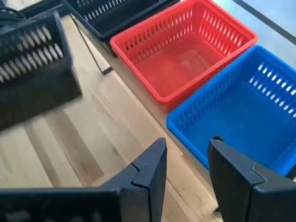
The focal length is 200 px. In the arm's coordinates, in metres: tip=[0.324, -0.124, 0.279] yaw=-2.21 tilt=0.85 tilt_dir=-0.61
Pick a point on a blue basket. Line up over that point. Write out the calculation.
Blue basket: pixel (255, 105)
Going straight down, the gripper lands at: (180, 195)
Error right in the image ≈ 0.104 m
Error up in the image ≈ 0.102 m
Image right, in the arm's axes = (cos(yaw), sin(yaw)) = (cos(-2.21), sin(-2.21)) = (-0.597, -0.803)
Image up, in the arm's axes = (-sin(yaw), cos(yaw)) = (0.803, -0.597)
Move = error right × image right + error up × image up = 0.104 × (-0.597, -0.803) + 0.102 × (0.803, -0.597) = (0.020, -0.144) m
New position = tip + move = (0.324, -0.124) + (0.020, -0.144) = (0.344, -0.268) m
Length of the move = √(0.020² + (-0.144)²) = 0.145 m
Lined up to begin with (within 0.02 m)? 0.145 ≥ 0.02, so no
